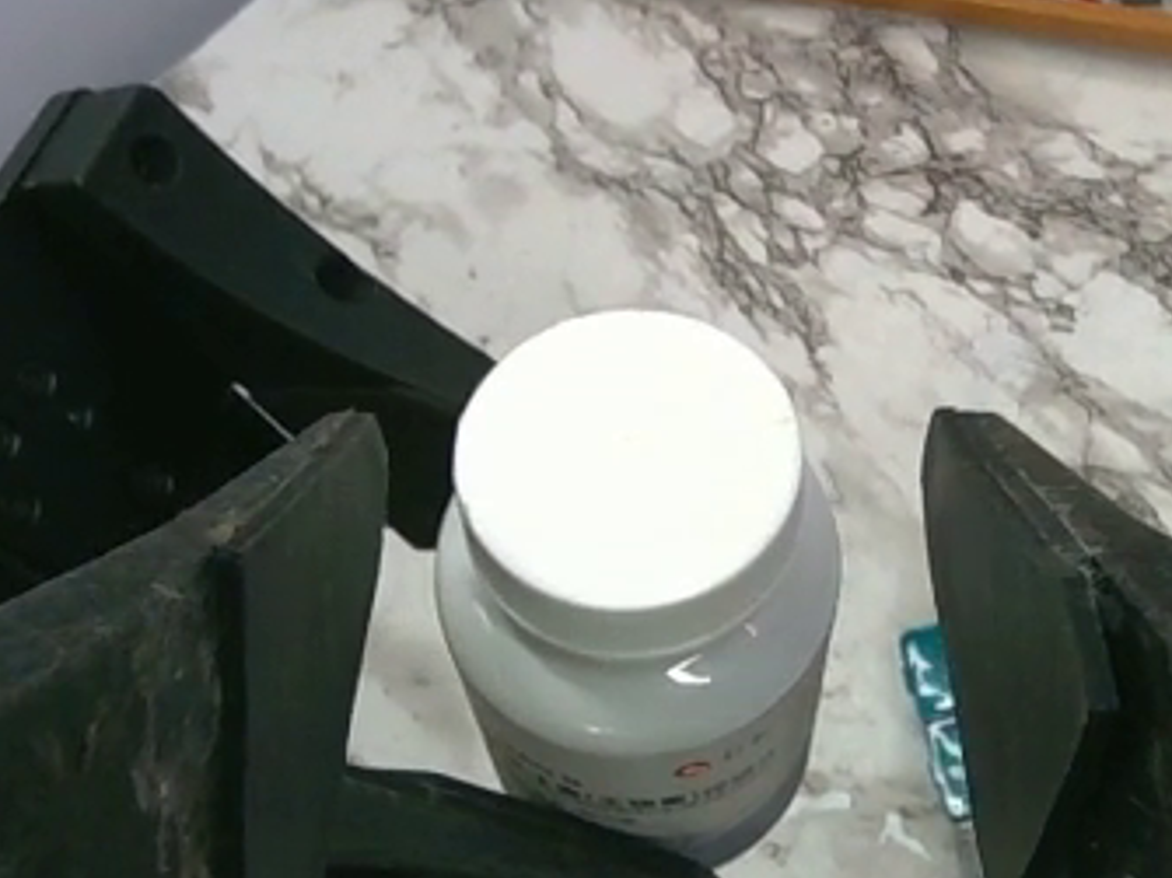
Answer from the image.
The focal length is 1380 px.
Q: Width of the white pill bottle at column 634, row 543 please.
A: Roughly 4.9cm
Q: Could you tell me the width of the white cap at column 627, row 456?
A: Roughly 3.7cm
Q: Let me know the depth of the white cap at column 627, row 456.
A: Roughly 15.0cm
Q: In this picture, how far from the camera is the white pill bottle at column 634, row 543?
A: Roughly 14.5cm
